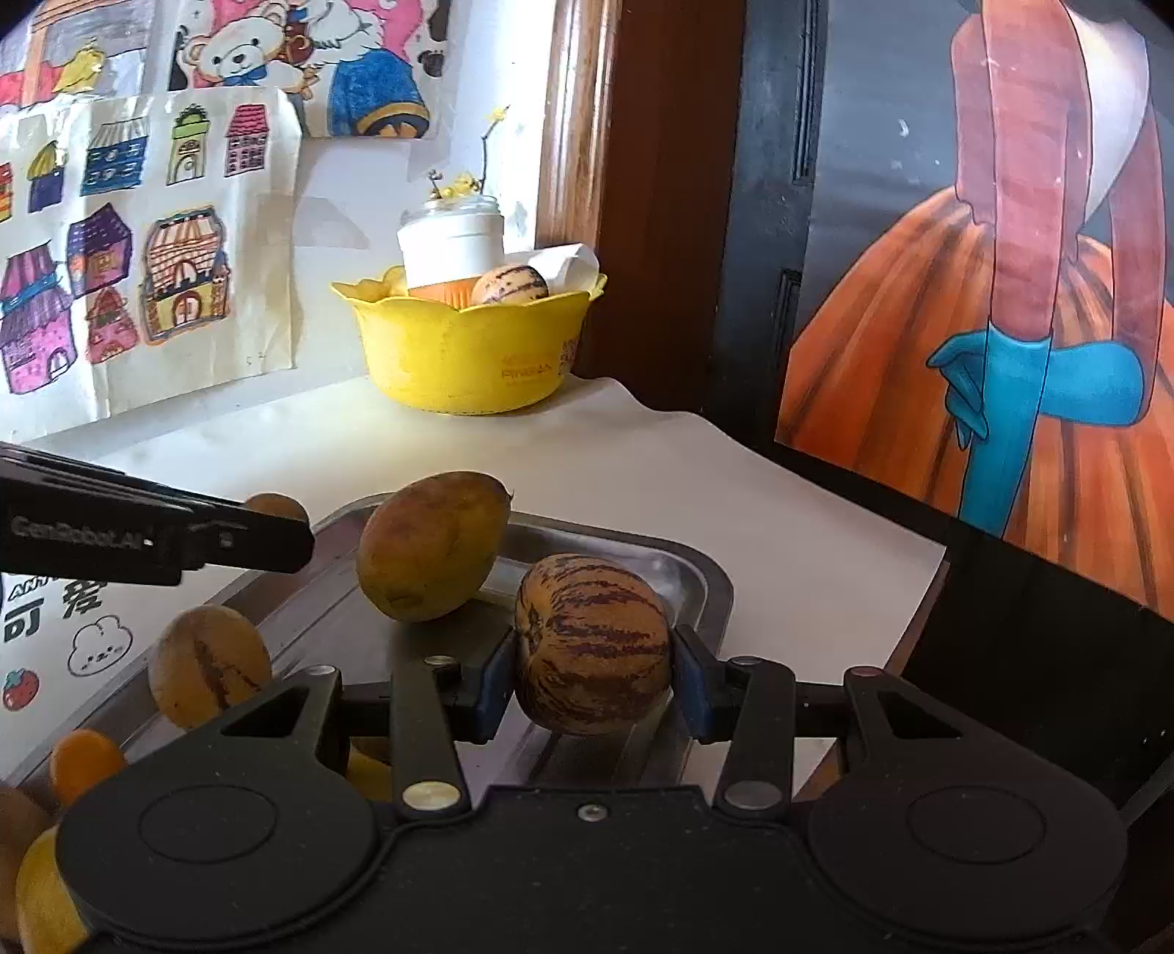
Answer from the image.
required jaw opening for the striped tan-and-purple melon-like fruit at (x=593, y=627): 3.4 cm.
true distance the striped tan-and-purple melon-like fruit at (x=593, y=627) to the metal tray at (x=315, y=617): 14.9 cm.
object width the oblong yellow fruit at (x=430, y=544): 5.1 cm.
farther object (the striped tan-and-purple melon-like fruit at (x=593, y=627) | the metal tray): The metal tray.
closer: the brown fruit at (x=210, y=660) or the yellow bowl: The brown fruit.
lens-to-oblong yellow fruit at (x=430, y=544) distance: 19.0 cm.
